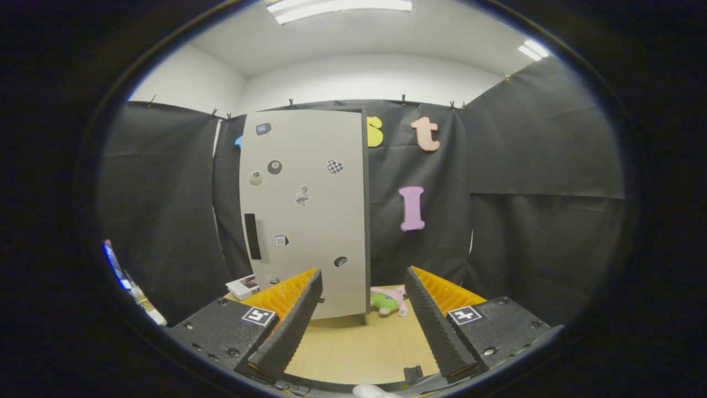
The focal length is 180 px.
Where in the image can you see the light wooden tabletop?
(353,348)

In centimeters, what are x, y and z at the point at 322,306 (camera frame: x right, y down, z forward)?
(-13.0, 43.8, 52.5)

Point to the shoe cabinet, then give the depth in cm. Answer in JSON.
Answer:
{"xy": [306, 213], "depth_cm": 49.9}

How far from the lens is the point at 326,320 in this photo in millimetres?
656

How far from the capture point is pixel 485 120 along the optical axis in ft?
2.600

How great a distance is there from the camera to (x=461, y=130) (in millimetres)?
1032

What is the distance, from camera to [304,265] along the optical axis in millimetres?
499

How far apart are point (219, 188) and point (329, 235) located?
1.089m

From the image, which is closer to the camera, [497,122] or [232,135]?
[497,122]

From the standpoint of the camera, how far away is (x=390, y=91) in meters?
1.103

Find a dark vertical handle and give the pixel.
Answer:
[252, 236]

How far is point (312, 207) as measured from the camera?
503 mm

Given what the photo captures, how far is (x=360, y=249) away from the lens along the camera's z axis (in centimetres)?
54.4

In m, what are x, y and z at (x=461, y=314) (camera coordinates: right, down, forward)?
(0.057, 0.072, 0.065)

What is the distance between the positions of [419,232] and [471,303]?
1.061 meters

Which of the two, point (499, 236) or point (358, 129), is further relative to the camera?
point (499, 236)

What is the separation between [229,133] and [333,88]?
0.936 metres

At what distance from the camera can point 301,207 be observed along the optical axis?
0.494 metres

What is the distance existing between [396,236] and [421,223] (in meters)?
0.183

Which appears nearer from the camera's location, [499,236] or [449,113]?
[499,236]
